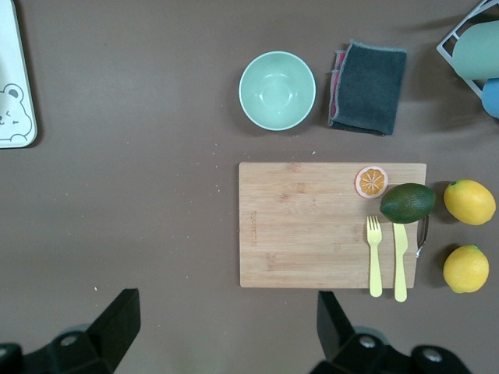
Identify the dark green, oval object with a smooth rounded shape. An avocado
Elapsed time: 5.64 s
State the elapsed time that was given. The elapsed time is 5.64 s.
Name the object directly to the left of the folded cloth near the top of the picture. A bowl
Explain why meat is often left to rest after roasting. Resting lets the juices settle back through the meat so it stays moist when cut.
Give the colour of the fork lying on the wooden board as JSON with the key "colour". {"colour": "yellow"}
Estimate how far from the lens the cutting board at (x=313, y=226) is. Give it in mm. Just the number. 548
